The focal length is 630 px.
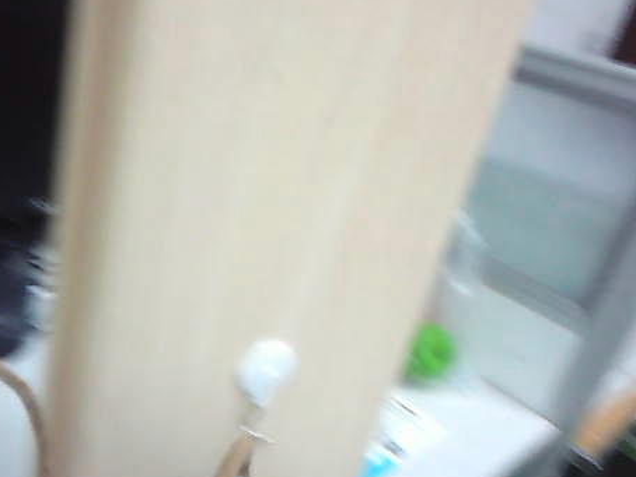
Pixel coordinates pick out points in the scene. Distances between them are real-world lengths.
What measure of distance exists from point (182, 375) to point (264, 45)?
0.150m

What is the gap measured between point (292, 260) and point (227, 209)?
0.164ft

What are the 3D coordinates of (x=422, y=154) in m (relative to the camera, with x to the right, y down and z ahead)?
(0.052, -0.042, 0.322)

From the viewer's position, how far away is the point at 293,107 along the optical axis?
0.261 meters

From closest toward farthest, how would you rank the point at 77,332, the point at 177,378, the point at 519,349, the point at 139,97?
the point at 139,97
the point at 77,332
the point at 177,378
the point at 519,349

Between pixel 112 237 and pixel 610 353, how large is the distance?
746 mm

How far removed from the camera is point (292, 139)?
0.878 ft

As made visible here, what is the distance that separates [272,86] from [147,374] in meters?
0.135

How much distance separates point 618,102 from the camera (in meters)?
0.777

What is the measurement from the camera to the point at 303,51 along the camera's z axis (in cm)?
25.2

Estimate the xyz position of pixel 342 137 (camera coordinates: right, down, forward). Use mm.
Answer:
(11, -44, 285)

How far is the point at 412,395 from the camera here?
821 millimetres

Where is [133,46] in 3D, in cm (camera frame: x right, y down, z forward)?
(-6.1, -6.3, 21.3)

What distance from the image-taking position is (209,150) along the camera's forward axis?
245mm

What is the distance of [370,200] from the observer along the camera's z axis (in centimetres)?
31.4

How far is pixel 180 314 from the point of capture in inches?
10.70

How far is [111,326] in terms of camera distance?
0.253 m

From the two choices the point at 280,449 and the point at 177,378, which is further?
the point at 280,449

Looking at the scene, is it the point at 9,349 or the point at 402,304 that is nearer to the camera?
the point at 402,304

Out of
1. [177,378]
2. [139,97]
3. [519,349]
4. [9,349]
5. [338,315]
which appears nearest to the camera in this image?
[139,97]

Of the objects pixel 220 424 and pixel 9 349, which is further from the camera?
pixel 9 349

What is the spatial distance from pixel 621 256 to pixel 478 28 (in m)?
0.580

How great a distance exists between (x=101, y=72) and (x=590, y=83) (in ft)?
2.335
